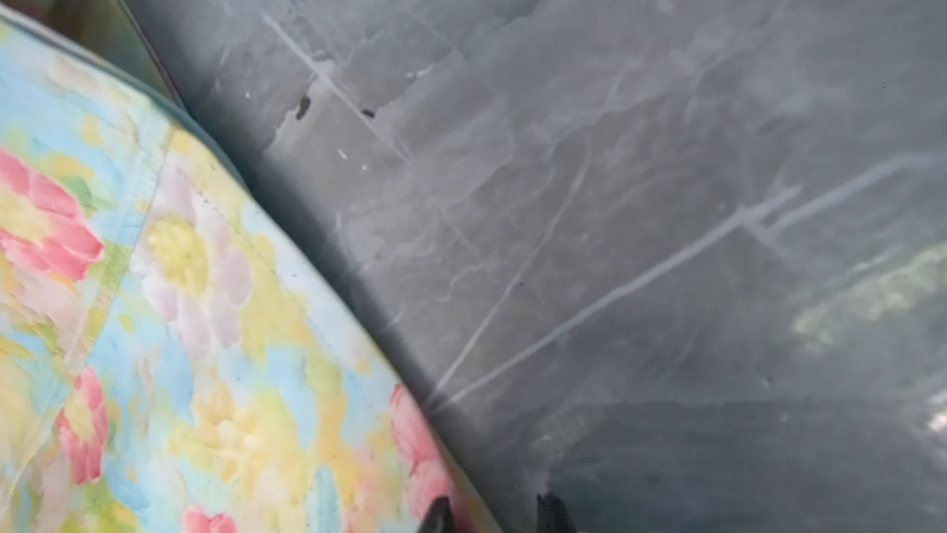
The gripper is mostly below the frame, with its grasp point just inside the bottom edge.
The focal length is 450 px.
1. How much does the wrist need to advance for the fingertips to be even with the floral cloth near <158, 468>?
Roughly 36 mm
2. Compute the lateral displacement of the floral cloth near <158, 468> from the center of the fingertips.
Left 106 mm
